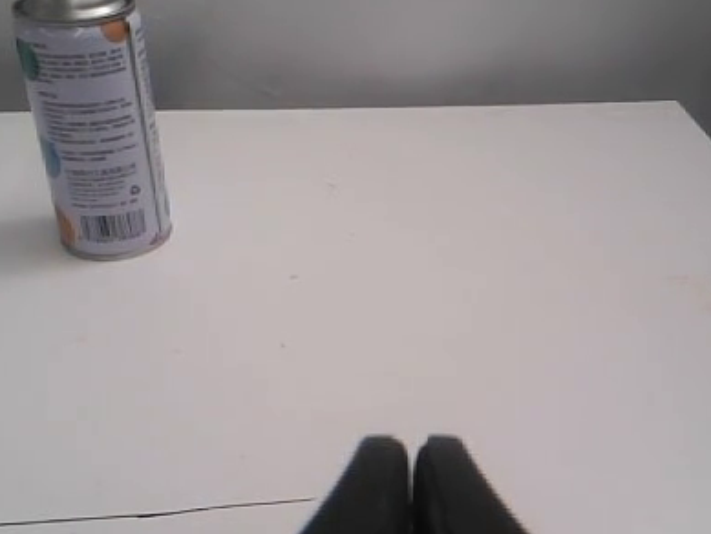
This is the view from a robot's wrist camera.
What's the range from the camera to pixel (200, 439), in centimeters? approx. 38.5 cm
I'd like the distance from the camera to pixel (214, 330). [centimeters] approx. 45.1 cm
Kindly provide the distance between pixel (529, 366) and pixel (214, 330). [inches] approx. 6.1 in
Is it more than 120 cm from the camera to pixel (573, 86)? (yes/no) no
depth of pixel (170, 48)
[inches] approx. 29.2 in
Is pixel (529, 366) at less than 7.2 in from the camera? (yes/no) no
